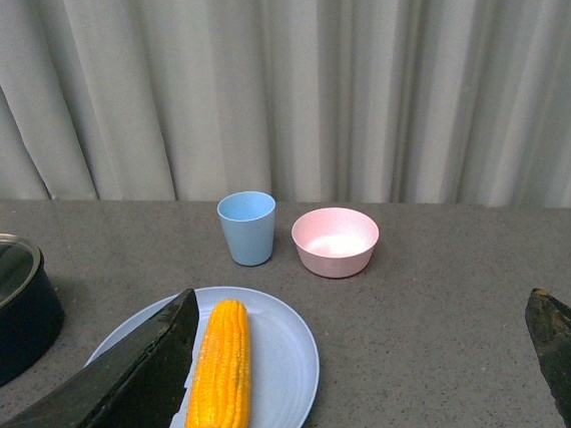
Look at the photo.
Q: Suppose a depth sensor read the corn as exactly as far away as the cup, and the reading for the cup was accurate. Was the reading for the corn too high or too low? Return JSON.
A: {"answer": "too high"}
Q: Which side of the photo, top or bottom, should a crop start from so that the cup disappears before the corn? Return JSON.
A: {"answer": "top"}
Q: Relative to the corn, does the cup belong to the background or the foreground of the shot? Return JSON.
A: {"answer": "the background"}
